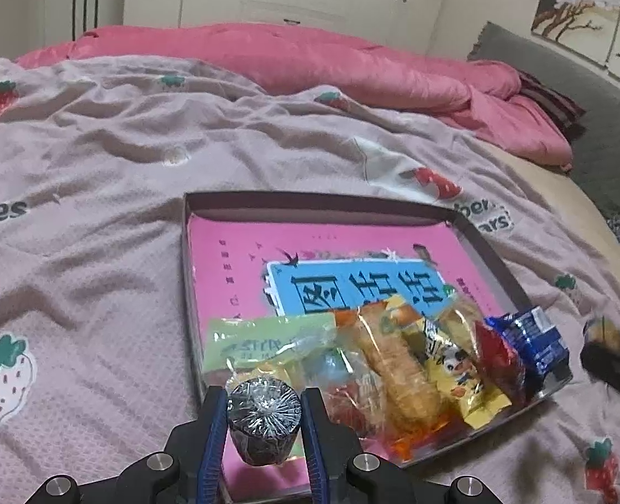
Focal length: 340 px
In this image, is the spot at pixel (246, 74) over 30 cm away from the camera? Yes or no?
Answer:
yes
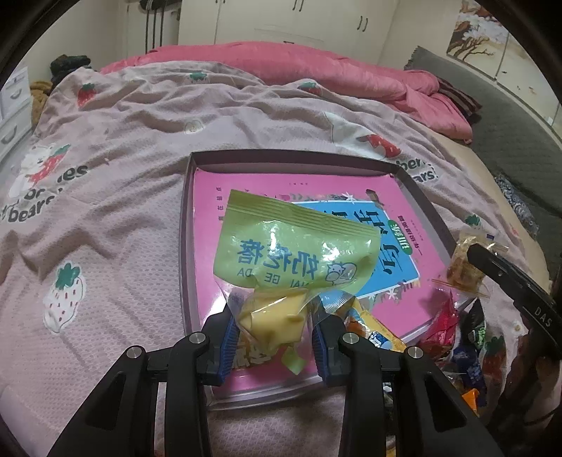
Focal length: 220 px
In this image, is the spot at pixel (240, 210) over 20 cm away from the camera? Yes or no?
Answer:
no
